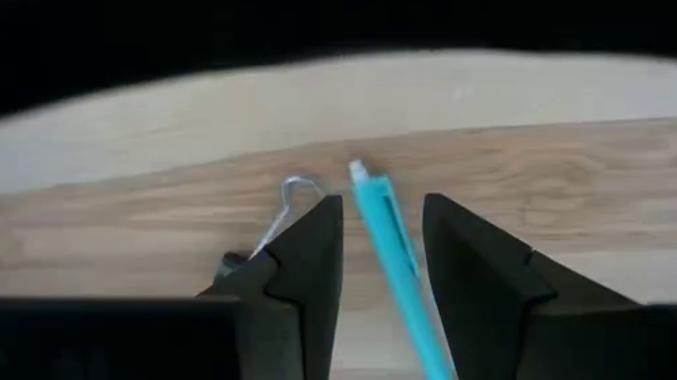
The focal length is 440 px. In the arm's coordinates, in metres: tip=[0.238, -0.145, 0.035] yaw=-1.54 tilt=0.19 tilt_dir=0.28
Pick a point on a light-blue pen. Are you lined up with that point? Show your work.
Light-blue pen: pixel (372, 187)
Going straight down, the gripper lands at: (382, 170)
Error right in the picture: about -0.004 m
Error up in the picture: about -0.006 m
Picture right, in the arm's axes = (cos(yaw), sin(yaw)) = (cos(-1.54), sin(-1.54)) = (0.031, -1.000)
Picture up, in the arm's axes = (-sin(yaw), cos(yaw)) = (1.000, 0.031)
Move = error right * picture right + error up * picture up = -0.004 * (0.031, -1.000) + (-0.006) * (1.000, 0.031) = (-0.006, 0.004) m
New position = tip + move = (0.238, -0.145) + (-0.006, 0.004) = (0.232, -0.141) m
Length of the move = sqrt((-0.006)^2 + 0.004^2) = 0.007 m
Lined up (within 0.02 m)? 0.007 < 0.02, so yes
